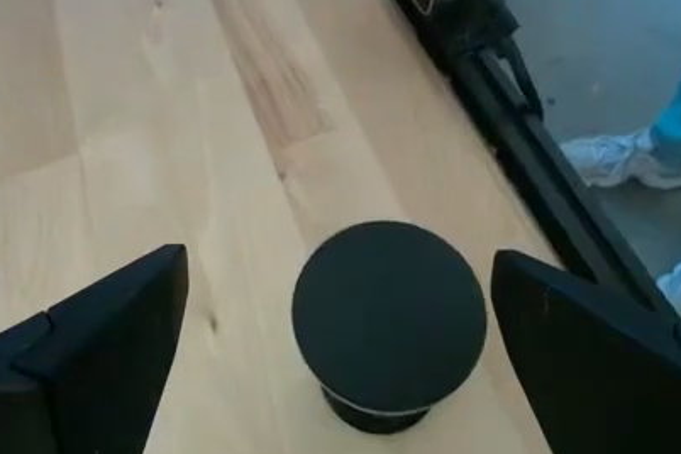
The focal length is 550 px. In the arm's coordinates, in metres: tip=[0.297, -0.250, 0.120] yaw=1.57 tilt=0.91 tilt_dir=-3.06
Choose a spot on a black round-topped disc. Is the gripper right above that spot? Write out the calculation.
Black round-topped disc: at (388, 302)
Where the gripper would land: (341, 312)
Error right in the picture ≈ 0.012 m
Error up in the picture ≈ 0.001 m
Picture right, in the arm's axes = (cos(yaw), sin(yaw)) = (cos(1.57), sin(1.57)) = (0.001, 1.000)
Picture up, in the arm's axes = (-sin(yaw), cos(yaw)) = (-1.000, 0.001)
Move = error right * picture right + error up * picture up = 0.012 * (0.001, 1.000) + 0.001 * (-1.000, 0.001) = (-0.001, 0.012) m
Target = tip + move = (0.297, -0.250) + (-0.001, 0.012) = (0.296, -0.238) m
Length of the move = sqrt((-0.001)^2 + 0.012^2) = 0.012 m
Lined up (within 0.02 m)? 0.012 < 0.02, so yes
